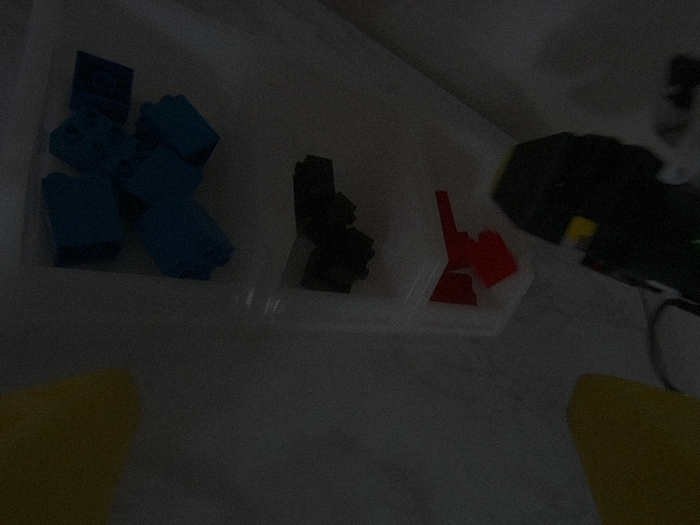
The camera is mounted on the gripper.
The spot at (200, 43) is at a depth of 272 mm.
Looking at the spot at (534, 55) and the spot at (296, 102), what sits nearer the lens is the spot at (296, 102).
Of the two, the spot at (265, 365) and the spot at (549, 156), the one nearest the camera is the spot at (549, 156).
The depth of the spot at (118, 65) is 270 mm.
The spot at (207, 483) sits 239 mm from the camera.
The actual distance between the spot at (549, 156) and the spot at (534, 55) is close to 369 mm.
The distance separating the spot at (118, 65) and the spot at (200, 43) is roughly 54 mm.
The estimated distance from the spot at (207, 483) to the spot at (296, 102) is 254 mm.
